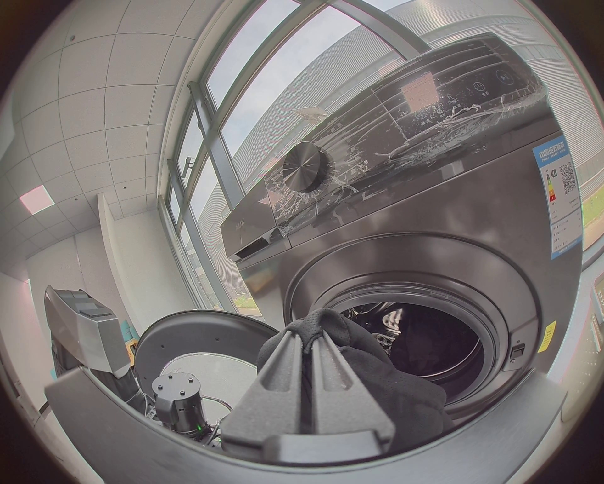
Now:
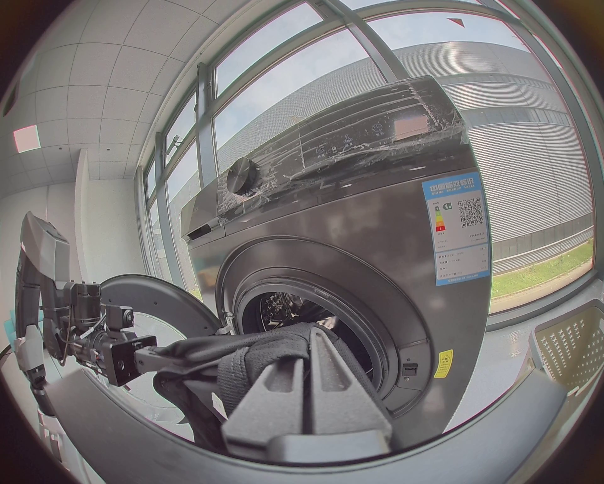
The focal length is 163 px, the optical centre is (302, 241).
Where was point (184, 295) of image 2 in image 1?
[248, 323]
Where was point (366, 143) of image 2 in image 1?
[476, 104]
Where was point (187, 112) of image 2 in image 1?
[192, 132]
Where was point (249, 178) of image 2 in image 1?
[321, 167]
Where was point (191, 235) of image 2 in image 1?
[240, 254]
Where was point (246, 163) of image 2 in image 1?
[311, 149]
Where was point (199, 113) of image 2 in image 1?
[204, 129]
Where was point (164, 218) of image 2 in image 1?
[195, 237]
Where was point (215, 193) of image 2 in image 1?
[265, 199]
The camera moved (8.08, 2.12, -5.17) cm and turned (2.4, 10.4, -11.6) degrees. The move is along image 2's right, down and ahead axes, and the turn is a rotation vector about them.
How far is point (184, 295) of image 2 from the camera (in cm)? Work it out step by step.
Match in image 1: (248, 323)
Lens distortion: too large to triangulate
Estimated depth ≈ 31.1 cm
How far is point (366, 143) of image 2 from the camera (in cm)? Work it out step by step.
Match in image 1: (476, 104)
Lens distortion: too large to triangulate
Estimated depth ≈ 14.5 cm
